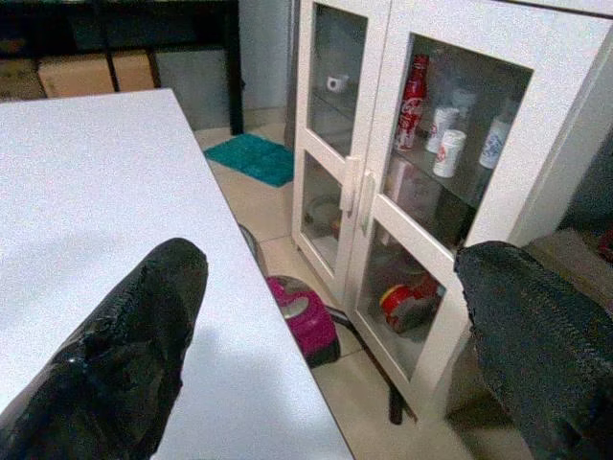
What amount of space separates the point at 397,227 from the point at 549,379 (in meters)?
0.723

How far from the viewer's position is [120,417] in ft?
0.208

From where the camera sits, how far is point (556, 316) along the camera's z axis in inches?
2.64

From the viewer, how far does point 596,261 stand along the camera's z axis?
51.6 centimetres

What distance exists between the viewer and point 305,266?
1.248 meters

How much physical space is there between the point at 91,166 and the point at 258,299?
26.6cm

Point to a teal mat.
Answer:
[256, 158]

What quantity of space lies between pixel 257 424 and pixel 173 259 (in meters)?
0.176

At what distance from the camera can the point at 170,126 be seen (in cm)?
51.3

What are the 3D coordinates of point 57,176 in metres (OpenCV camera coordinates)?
(-0.262, -0.051, 0.407)

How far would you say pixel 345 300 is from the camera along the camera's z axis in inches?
40.60

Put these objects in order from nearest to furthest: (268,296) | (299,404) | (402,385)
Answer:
(299,404) → (268,296) → (402,385)

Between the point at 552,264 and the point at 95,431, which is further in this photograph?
the point at 552,264

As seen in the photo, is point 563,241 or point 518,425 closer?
point 518,425

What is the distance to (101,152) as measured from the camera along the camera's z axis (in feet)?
1.473

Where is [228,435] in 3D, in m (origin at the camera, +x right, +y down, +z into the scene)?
(-0.044, 0.118, 0.219)

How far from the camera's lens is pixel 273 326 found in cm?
28.0

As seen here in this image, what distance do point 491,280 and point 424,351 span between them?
75.4 centimetres
